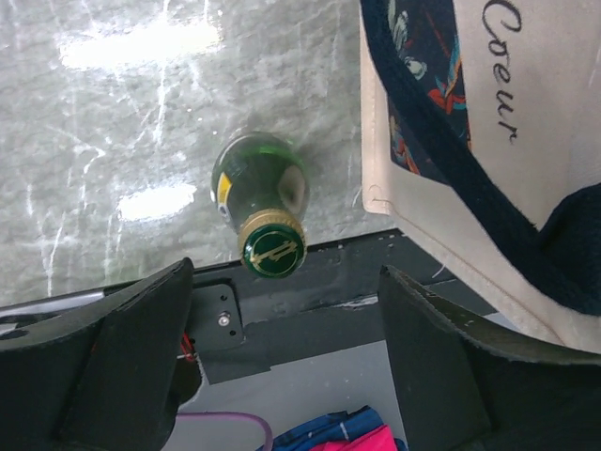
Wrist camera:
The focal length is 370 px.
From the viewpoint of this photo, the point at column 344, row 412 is 16 inches away.
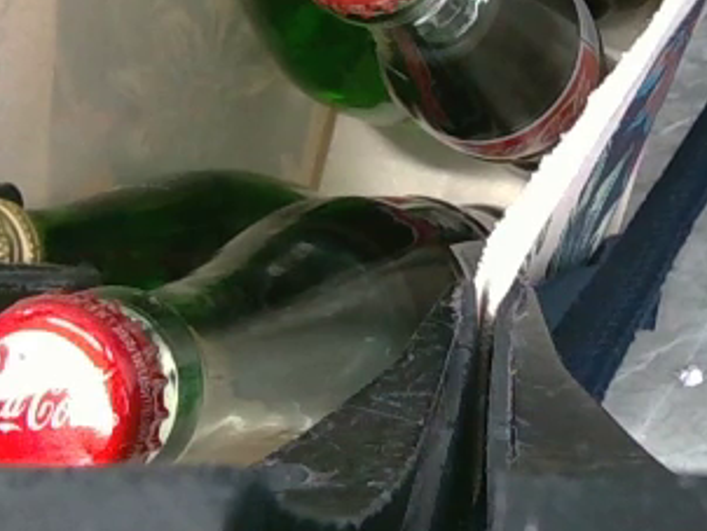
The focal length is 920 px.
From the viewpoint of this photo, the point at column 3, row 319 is 5 inches away.
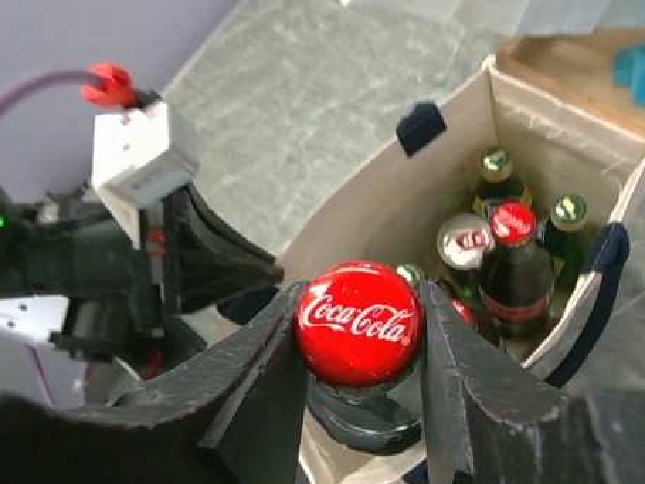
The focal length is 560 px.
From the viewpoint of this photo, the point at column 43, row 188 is 34 inches away.
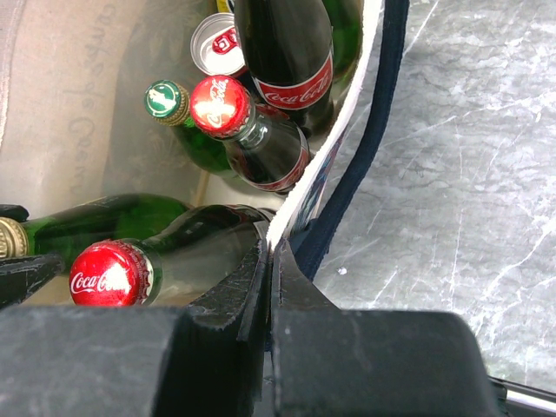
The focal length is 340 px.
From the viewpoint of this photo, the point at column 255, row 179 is 9 inches away.
